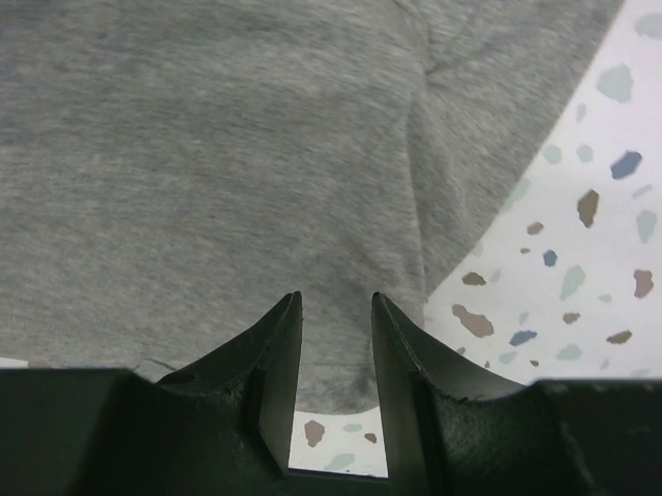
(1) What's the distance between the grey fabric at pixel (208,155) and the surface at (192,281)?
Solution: Best guess: 6.1 cm.
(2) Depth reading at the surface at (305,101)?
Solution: Somewhere near 17.0 cm.
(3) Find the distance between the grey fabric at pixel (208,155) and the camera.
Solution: It's roughly 17.1 cm from the lens.
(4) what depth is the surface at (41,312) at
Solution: About 19.2 cm.
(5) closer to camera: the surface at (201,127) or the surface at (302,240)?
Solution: Looks like the surface at (201,127).
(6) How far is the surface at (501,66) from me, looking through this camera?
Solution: Looks like 17.0 cm.
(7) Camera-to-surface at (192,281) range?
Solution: Estimated at 19.3 cm.
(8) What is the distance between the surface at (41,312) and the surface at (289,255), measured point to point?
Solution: It's about 12.1 cm.
